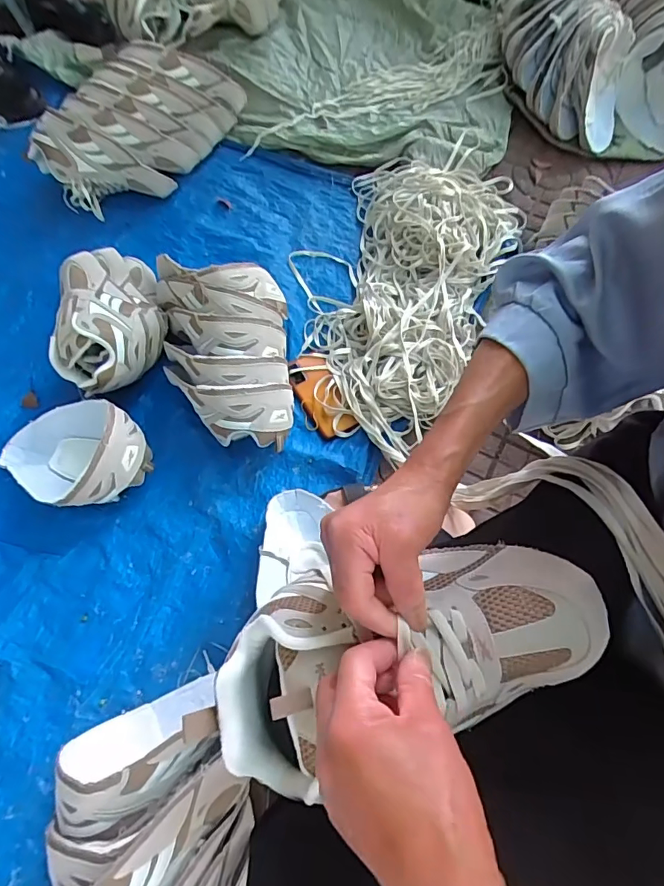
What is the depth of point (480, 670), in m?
0.262
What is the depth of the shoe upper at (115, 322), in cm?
78.6
